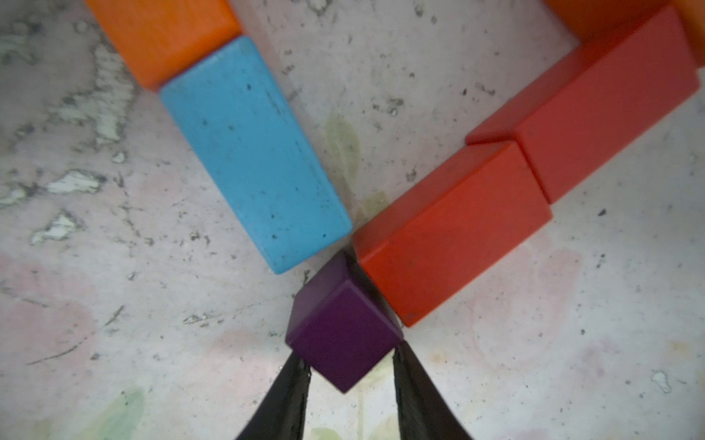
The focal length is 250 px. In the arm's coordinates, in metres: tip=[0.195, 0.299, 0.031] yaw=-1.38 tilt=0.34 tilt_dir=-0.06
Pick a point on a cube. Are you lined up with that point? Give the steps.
Cube: at (343, 327)
Going straight down, the gripper lands at: (350, 357)
Gap right in the picture: about -0.004 m
Gap up in the picture: about 0.018 m
Picture right, in the arm's axes = (cos(yaw), sin(yaw)) = (cos(-1.38), sin(-1.38)) = (0.190, -0.982)
Picture up, in the arm's axes = (-sin(yaw), cos(yaw)) = (0.982, 0.190)
Move = gap right * picture right + gap up * picture up = -0.004 * (0.190, -0.982) + 0.018 * (0.982, 0.190) = (0.017, 0.007) m
Goal = tip + move = (0.195, 0.299) + (0.017, 0.007) = (0.212, 0.306) m
Length of the move = sqrt(0.017^2 + 0.007^2) = 0.018 m
Lined up (within 0.02 m)? 0.018 < 0.02, so yes
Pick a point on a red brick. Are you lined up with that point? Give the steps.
Red brick: at (450, 237)
Going straight down, the gripper lands at: (350, 357)
Gap right in the picture: about 0.030 m
Gap up in the picture: about 0.047 m
Picture right, in the arm's axes = (cos(yaw), sin(yaw)) = (cos(-1.38), sin(-1.38)) = (0.190, -0.982)
Picture up, in the arm's axes = (-sin(yaw), cos(yaw)) = (0.982, 0.190)
Move = gap right * picture right + gap up * picture up = 0.030 * (0.190, -0.982) + 0.047 * (0.982, 0.190) = (0.052, -0.021) m
Goal = tip + move = (0.195, 0.299) + (0.052, -0.021) = (0.247, 0.278) m
Length of the move = sqrt(0.052^2 + (-0.021)^2) = 0.056 m
Lined up (within 0.02 m)? 0.056 >= 0.02, so no
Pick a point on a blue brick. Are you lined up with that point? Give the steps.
Blue brick: at (251, 153)
Going straight down, the gripper lands at: (350, 357)
Gap right in the picture: about -0.029 m
Gap up in the picture: about 0.070 m
Picture right, in the arm's axes = (cos(yaw), sin(yaw)) = (cos(-1.38), sin(-1.38)) = (0.190, -0.982)
Picture up, in the arm's axes = (-sin(yaw), cos(yaw)) = (0.982, 0.190)
Move = gap right * picture right + gap up * picture up = -0.029 * (0.190, -0.982) + 0.070 * (0.982, 0.190) = (0.063, 0.042) m
Goal = tip + move = (0.195, 0.299) + (0.063, 0.042) = (0.258, 0.341) m
Length of the move = sqrt(0.063^2 + 0.042^2) = 0.076 m
Lined up (within 0.02 m)? 0.076 >= 0.02, so no
